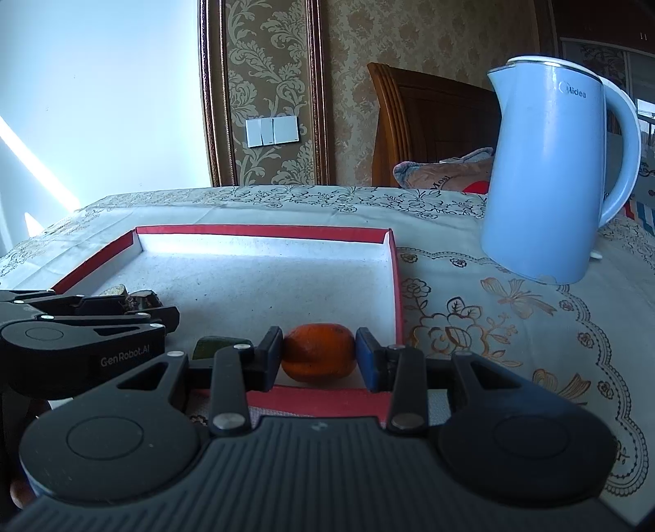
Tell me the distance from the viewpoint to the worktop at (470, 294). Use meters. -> 0.246 m
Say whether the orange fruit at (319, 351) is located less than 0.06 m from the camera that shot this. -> no
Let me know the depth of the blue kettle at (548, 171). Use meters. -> 0.225 m
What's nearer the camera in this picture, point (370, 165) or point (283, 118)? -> point (283, 118)
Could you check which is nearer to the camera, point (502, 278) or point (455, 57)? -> point (502, 278)
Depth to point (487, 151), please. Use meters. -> 1.322 m
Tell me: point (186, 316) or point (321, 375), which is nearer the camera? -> point (321, 375)
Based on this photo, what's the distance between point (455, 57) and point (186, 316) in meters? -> 1.686 m
